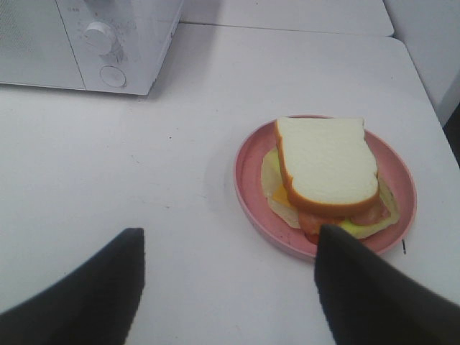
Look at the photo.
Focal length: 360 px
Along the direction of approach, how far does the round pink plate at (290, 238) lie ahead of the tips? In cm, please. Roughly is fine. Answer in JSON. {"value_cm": 23}
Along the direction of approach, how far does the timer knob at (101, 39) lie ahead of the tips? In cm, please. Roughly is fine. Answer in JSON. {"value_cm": 36}
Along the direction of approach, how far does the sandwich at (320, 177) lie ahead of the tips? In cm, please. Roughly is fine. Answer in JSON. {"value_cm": 25}
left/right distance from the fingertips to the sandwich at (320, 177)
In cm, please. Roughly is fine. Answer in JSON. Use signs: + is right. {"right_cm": 10}
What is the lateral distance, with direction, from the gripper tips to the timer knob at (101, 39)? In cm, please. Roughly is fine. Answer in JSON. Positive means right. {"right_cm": -15}
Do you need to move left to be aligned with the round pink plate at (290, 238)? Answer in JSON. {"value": false}
